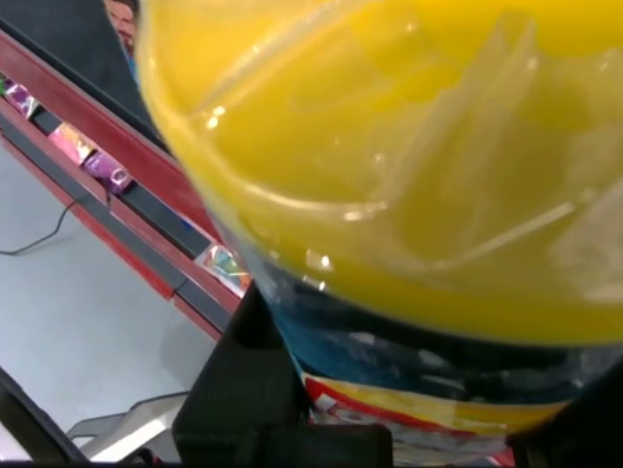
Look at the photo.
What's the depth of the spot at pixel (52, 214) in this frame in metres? Around 1.45 m.
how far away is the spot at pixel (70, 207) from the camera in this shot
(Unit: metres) Roughly 1.41 m.
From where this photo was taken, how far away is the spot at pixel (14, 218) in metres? The depth is 1.47 m.
